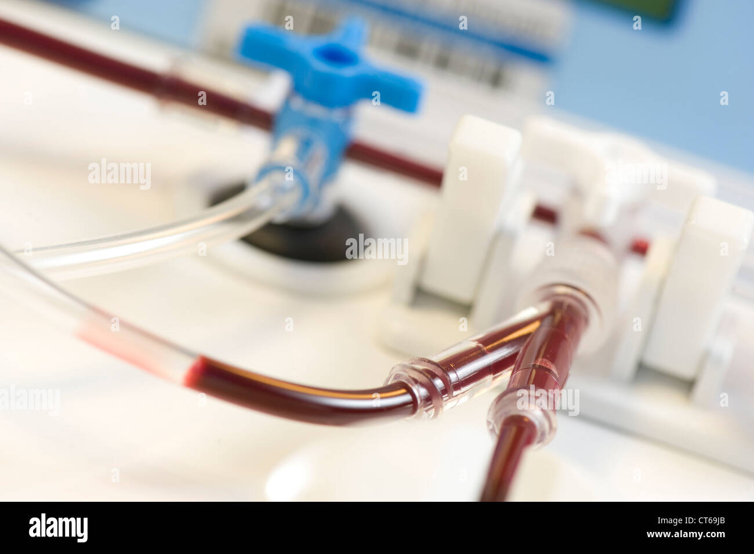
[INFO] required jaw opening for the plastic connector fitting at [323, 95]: 0.030 m
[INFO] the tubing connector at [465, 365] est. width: 0.007 m
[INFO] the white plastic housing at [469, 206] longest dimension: 0.029 m
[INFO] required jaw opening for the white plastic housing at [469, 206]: 0.009 m
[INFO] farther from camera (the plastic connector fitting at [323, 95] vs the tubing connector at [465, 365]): The plastic connector fitting
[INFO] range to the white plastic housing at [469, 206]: 0.190 m
